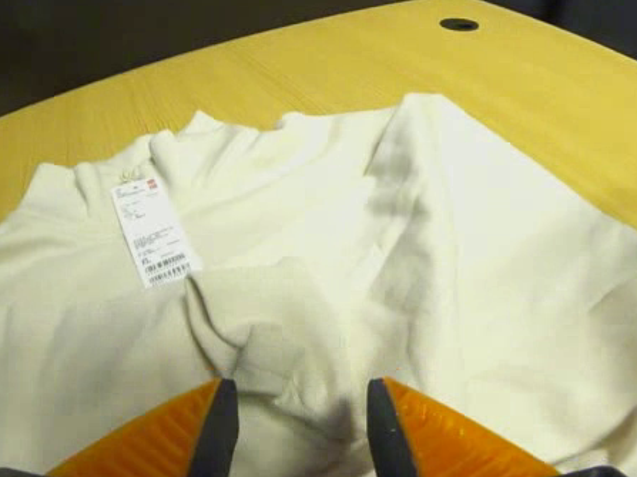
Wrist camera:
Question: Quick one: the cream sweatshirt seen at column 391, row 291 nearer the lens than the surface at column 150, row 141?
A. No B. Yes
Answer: B.

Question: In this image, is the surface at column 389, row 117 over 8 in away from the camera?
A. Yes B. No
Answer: A.

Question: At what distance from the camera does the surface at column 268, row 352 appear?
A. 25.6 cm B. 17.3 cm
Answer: B.

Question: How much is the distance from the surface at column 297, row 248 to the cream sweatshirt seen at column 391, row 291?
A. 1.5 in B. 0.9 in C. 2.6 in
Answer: C.

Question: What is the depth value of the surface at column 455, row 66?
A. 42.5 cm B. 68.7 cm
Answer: A.

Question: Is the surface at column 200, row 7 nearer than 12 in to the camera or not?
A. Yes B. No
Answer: B.

